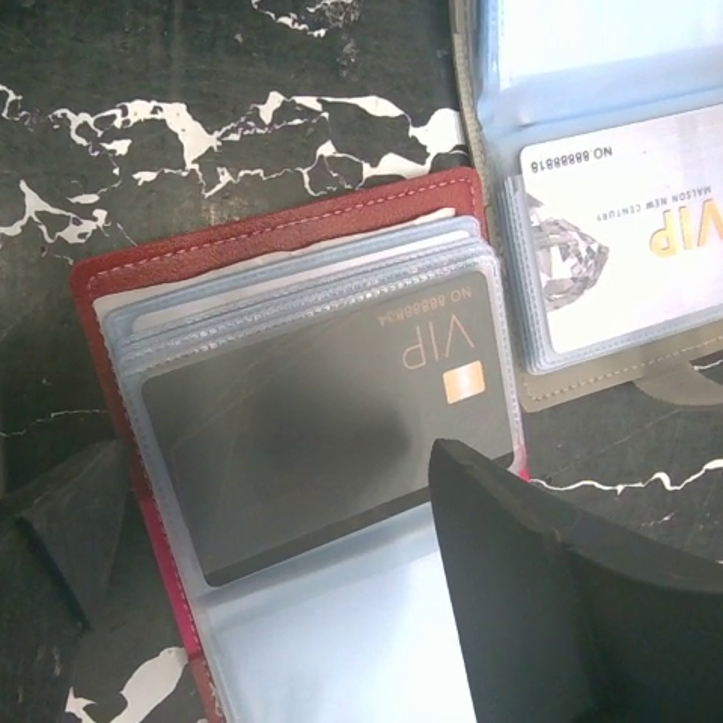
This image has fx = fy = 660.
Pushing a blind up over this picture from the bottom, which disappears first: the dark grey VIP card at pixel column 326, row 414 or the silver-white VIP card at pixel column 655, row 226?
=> the dark grey VIP card
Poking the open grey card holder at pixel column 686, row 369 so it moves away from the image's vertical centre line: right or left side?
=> left
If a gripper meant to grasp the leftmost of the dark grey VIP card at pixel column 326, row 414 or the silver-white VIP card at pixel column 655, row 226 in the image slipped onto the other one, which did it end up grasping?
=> the silver-white VIP card
